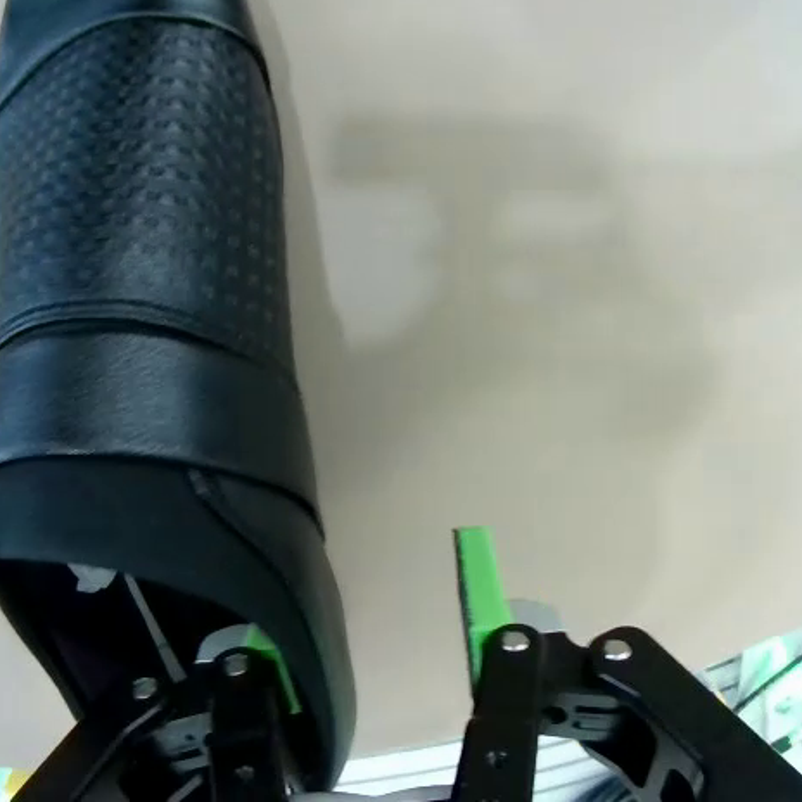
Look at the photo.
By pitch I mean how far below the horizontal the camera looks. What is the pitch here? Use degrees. 72 degrees.
